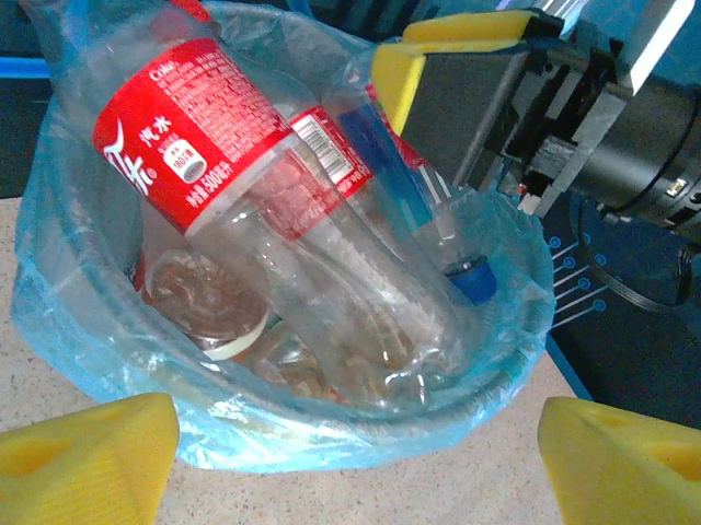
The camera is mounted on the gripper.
Approach-axis distance from fingertips to the light-blue bag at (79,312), please. A rough figure will do.
Answer: 43mm
What's the horizontal offset of the light-blue bag from the tool tip in this view? A rough figure will do.
Answer: 88mm to the left
